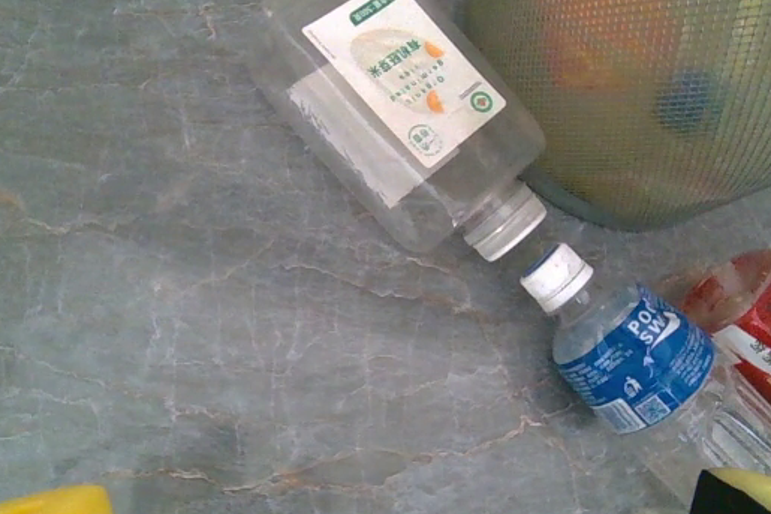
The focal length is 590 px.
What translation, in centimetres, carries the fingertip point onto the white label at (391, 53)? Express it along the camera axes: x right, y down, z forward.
(-0.2, -14.4, 18.5)
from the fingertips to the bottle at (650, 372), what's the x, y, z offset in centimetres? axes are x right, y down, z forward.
(11.6, 0.6, 17.3)
